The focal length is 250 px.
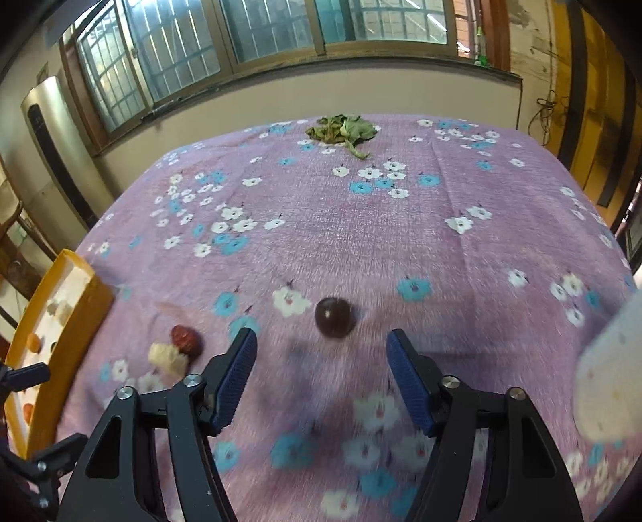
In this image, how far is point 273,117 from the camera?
0.988m

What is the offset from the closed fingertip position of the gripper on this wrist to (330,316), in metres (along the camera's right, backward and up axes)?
(0.005, -0.007, 0.009)

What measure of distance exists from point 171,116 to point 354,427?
1538 mm

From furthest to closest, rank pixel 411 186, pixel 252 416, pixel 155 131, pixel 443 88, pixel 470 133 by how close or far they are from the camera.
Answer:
pixel 155 131 > pixel 443 88 > pixel 470 133 > pixel 411 186 > pixel 252 416

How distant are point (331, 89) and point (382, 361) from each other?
1.084 m

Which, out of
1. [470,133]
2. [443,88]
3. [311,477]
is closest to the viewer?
[311,477]

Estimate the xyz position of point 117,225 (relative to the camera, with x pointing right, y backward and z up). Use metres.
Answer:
(-0.355, -0.323, 0.074)

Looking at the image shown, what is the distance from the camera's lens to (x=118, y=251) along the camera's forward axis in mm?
275

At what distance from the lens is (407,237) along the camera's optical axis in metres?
0.194

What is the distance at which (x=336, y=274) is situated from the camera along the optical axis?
7.16 inches

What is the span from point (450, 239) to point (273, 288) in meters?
0.149

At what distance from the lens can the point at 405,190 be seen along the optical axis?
0.774ft

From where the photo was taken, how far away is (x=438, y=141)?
30.5cm

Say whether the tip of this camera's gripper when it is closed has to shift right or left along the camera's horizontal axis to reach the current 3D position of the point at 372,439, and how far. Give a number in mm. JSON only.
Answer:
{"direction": "right", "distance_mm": 27}

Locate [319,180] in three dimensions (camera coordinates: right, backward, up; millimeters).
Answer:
(0, -272, 101)

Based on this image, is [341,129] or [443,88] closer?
[341,129]

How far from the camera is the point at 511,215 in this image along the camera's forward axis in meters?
0.188

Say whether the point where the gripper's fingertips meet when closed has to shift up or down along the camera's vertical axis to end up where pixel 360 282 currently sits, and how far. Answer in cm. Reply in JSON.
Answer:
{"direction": "up", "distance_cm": 2.6}

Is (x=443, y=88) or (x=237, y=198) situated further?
(x=443, y=88)

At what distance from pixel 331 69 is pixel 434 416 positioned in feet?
3.708

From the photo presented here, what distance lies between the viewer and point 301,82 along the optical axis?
0.846 m

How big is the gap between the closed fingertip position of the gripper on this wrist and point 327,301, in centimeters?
2.1

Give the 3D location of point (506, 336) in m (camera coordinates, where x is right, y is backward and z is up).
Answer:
(0.124, -0.124, -0.045)

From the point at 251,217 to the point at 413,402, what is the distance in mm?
229

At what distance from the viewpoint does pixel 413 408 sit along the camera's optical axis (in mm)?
77

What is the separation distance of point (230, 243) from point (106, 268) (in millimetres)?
223

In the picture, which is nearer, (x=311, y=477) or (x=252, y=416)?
(x=311, y=477)
